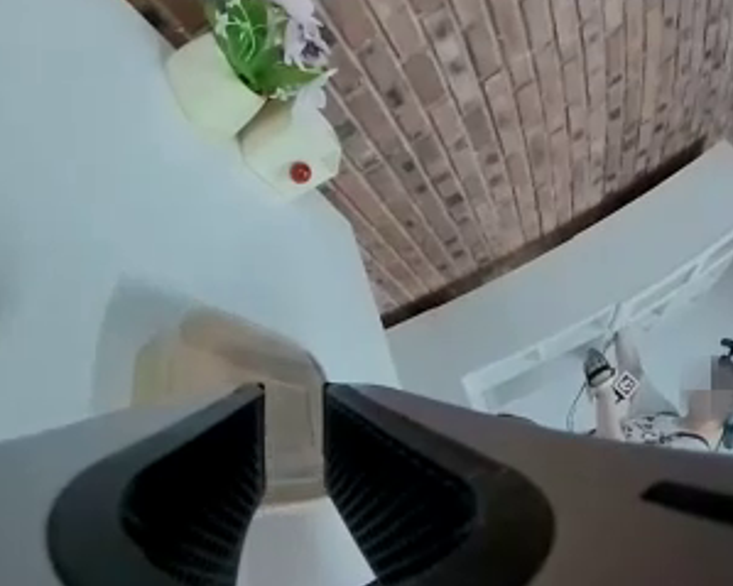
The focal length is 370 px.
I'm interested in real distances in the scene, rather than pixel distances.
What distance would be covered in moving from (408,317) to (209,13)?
1.065 metres

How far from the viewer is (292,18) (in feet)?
1.022

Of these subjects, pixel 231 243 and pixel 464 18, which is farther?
pixel 464 18

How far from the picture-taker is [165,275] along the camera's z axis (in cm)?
24.6

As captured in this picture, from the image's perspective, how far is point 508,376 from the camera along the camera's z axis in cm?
121.3

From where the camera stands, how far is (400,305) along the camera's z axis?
48.68 inches

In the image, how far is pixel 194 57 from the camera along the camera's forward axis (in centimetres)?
31.5

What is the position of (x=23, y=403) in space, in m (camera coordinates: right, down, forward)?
(-0.151, 0.060, 0.129)

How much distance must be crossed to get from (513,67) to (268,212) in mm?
509

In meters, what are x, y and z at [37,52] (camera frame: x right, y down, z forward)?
(-0.247, -0.171, 0.172)

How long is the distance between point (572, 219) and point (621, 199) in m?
0.187

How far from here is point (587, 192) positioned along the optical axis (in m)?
0.986

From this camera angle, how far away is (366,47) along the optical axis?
0.472m

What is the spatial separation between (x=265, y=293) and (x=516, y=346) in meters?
0.852

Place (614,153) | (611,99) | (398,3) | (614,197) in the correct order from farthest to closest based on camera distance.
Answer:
(614,197) → (614,153) → (611,99) → (398,3)

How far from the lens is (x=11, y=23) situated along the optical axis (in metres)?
0.149

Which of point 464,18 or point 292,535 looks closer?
point 292,535

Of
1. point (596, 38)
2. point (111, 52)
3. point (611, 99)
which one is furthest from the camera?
point (611, 99)

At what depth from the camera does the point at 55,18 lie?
0.191 meters

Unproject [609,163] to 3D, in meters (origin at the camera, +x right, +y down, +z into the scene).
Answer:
(0.673, -0.319, 0.898)

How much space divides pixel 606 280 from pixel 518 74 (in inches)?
25.52

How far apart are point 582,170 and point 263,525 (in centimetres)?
102.4

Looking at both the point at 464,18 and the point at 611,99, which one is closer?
the point at 464,18
